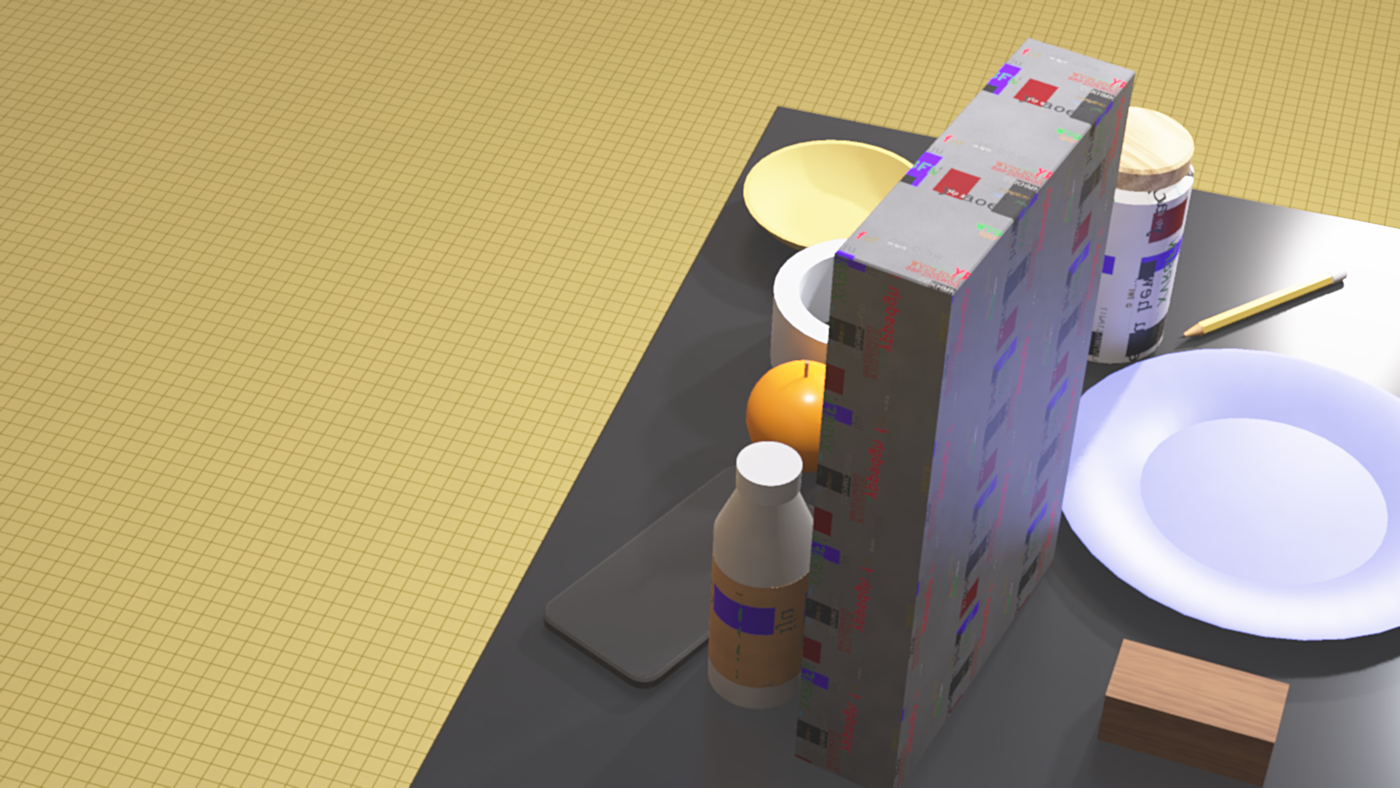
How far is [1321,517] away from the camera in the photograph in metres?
1.29

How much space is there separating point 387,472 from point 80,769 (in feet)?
1.52

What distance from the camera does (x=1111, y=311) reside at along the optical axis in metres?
1.36

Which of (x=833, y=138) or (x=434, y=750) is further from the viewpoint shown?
(x=833, y=138)

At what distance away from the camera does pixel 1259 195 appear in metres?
2.87

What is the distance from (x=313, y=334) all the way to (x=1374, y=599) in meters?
1.59

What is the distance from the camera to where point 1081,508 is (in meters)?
1.28

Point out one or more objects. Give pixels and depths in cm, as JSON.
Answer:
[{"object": "pencil", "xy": [1267, 302], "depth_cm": 143.1}, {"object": "plate", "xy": [1244, 491], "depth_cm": 130.8}]

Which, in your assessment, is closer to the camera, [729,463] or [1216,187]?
[729,463]

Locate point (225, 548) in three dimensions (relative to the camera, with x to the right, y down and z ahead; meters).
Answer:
(-0.464, 0.151, 2.365)

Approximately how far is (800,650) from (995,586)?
0.10 meters

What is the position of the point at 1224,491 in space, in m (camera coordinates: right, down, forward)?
(0.284, 0.053, 1.308)

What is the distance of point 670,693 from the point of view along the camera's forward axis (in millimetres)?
1190

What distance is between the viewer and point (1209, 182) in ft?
9.47

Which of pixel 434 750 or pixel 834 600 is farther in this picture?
pixel 434 750

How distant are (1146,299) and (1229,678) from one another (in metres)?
0.27

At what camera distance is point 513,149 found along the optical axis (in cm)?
289.9

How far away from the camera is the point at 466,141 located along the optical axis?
9.544 feet
